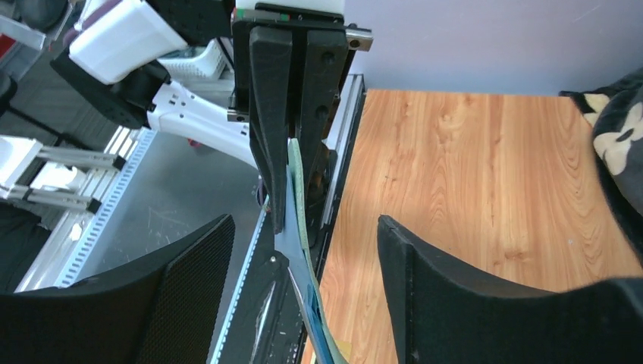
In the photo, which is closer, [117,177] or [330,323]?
[330,323]

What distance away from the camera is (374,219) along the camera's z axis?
21.98 inches

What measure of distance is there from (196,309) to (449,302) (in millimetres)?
72

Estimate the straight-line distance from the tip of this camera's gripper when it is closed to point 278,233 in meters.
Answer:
0.07

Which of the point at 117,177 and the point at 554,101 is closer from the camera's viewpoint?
the point at 554,101

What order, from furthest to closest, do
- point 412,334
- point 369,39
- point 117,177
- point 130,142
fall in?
1. point 130,142
2. point 117,177
3. point 369,39
4. point 412,334

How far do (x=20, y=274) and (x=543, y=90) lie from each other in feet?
3.89

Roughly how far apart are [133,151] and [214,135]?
42.4cm

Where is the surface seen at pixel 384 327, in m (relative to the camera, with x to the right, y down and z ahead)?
(0.096, 0.215, 0.472)

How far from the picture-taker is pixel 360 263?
1.726ft

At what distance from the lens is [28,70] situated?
2679 millimetres

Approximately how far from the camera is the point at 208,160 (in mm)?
699

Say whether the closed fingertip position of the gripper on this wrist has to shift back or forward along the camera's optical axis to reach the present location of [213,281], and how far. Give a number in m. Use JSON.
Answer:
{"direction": "back", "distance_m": 0.038}

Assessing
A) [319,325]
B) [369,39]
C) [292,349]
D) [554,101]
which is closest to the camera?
[319,325]

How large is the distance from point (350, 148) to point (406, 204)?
0.17 m

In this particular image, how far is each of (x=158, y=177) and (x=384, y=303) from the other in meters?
0.53

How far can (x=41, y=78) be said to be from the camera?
101.00 inches

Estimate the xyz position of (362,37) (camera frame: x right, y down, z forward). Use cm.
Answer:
(2.5, -8.1, 18.4)

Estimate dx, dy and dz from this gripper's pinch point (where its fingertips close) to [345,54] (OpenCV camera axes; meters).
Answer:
(0.020, -0.086, 0.024)

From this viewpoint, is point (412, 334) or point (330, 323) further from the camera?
point (330, 323)

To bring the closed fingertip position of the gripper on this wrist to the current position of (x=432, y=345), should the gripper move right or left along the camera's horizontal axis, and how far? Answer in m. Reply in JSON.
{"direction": "right", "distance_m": 0.031}

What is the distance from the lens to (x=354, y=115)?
692 millimetres

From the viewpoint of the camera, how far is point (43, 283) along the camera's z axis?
0.63m

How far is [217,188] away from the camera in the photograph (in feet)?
2.16

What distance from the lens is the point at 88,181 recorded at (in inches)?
29.22

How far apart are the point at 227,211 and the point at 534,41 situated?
0.63m

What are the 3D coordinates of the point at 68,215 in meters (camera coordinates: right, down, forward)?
(-0.546, 0.078, 0.705)
